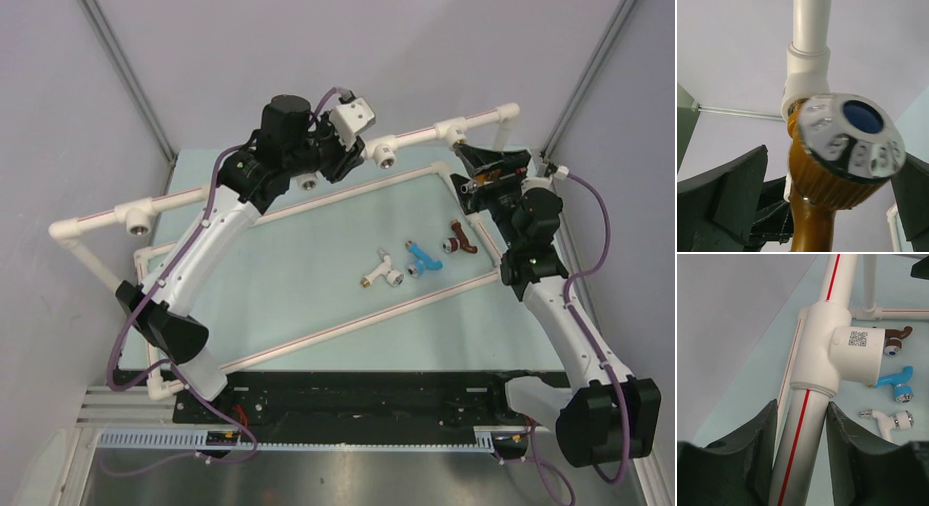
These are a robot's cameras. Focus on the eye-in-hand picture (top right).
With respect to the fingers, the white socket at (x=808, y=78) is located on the left.
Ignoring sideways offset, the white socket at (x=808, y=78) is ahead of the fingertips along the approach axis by 46 millimetres.
